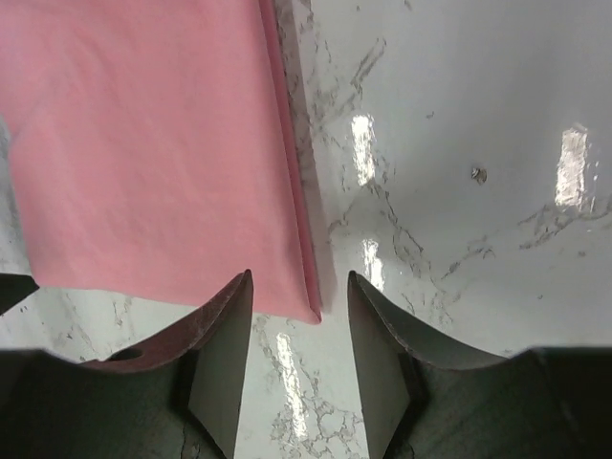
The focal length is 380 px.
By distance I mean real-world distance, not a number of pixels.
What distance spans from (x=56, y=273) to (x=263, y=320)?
6.22 inches

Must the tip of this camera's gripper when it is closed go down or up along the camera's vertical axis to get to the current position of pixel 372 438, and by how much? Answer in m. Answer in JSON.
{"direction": "down", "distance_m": 0.036}

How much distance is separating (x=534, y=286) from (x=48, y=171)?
10.52 inches

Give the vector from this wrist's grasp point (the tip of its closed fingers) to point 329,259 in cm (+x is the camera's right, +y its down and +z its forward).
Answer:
(1.4, -0.7, 2.5)

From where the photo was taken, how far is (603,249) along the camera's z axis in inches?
4.74

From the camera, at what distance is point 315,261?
179 mm

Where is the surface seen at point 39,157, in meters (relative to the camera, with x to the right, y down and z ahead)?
(-0.164, -0.045, 0.230)

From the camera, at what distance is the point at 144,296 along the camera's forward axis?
0.227 m

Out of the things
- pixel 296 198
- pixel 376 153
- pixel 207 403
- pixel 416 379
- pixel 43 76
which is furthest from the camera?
pixel 43 76

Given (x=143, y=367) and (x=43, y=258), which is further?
(x=43, y=258)

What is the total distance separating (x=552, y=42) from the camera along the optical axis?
4.26 inches

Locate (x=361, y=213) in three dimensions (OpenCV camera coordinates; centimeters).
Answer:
(2.4, -0.7, 15.8)

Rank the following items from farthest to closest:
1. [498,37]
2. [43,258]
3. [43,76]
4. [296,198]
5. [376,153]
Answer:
[43,258], [43,76], [296,198], [376,153], [498,37]

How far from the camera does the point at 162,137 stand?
0.630 feet

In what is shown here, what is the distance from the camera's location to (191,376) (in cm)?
6.9

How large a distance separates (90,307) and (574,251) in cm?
32.9

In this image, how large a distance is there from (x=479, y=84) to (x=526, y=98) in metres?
0.015

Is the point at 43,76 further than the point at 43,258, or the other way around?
the point at 43,258

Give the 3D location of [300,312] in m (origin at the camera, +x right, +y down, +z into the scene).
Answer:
(-0.002, 0.038, 0.175)

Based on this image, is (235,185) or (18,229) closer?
(235,185)

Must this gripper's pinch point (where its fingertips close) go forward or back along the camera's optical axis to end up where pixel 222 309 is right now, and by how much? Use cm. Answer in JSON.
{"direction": "back", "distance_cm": 4.5}

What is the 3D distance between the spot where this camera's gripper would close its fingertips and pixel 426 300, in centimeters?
5.5

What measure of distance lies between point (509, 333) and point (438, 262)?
39mm

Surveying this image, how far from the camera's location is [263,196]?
16.9 centimetres

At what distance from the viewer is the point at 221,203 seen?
18.5 cm

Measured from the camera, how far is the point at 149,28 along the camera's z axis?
174 millimetres

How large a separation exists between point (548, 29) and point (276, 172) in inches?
4.09
